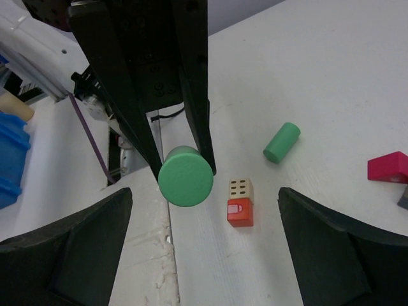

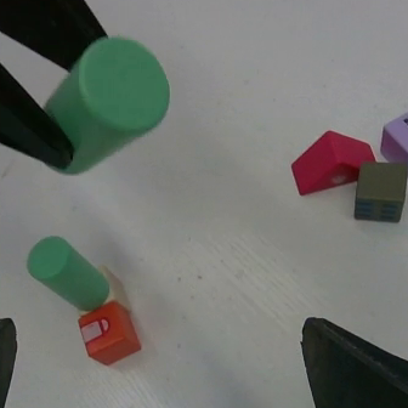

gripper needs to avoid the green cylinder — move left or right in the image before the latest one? left
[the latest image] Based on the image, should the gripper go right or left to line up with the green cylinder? left
